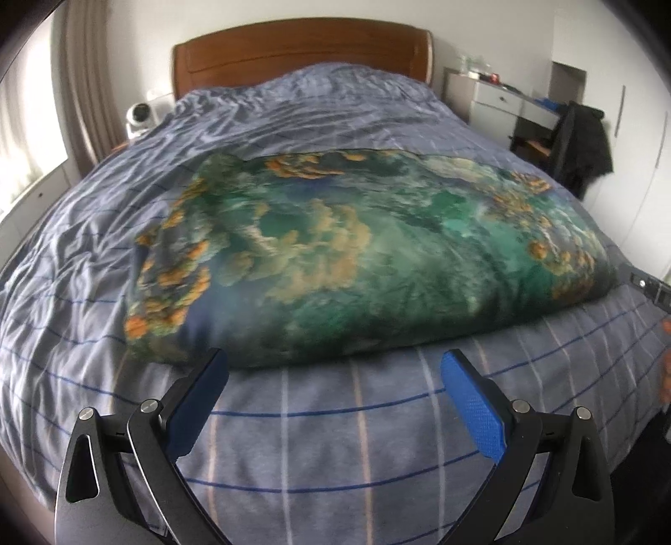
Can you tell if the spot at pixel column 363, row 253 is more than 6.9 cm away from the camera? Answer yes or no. Yes
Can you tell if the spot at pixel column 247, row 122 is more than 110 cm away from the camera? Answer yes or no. No
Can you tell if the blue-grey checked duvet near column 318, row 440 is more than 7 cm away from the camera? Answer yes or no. Yes
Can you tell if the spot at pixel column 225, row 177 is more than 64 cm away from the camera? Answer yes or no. No
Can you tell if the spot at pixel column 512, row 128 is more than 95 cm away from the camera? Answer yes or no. Yes
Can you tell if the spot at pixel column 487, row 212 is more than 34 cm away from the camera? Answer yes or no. No
